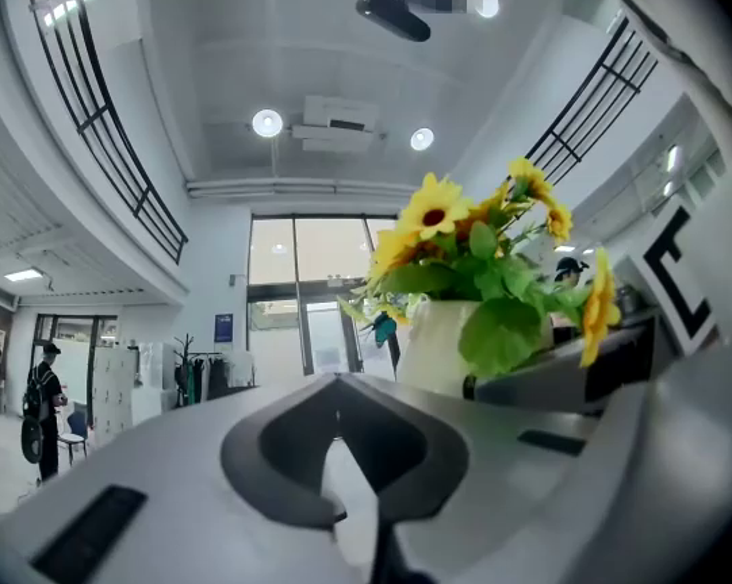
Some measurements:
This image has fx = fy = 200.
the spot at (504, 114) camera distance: 10.2 feet.
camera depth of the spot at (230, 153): 11.0 feet.
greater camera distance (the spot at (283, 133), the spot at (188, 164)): The spot at (283, 133).
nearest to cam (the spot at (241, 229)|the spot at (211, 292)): The spot at (211, 292).
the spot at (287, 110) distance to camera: 9.7 feet.
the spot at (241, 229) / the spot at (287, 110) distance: 8.6 feet.
